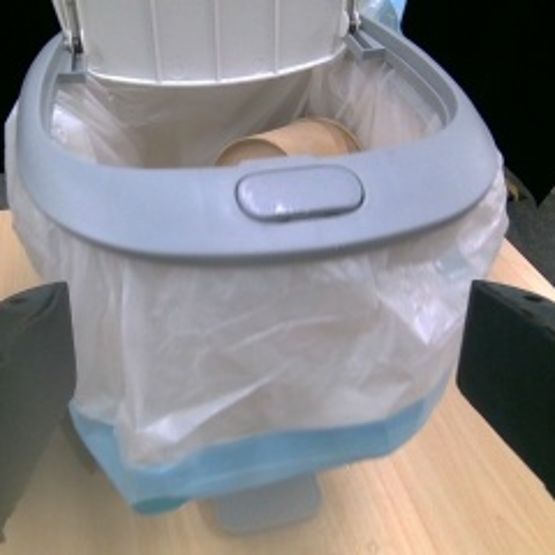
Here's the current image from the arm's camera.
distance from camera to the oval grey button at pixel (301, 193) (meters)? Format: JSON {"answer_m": 0.157}
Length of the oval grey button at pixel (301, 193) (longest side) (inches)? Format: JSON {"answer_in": 1.6}
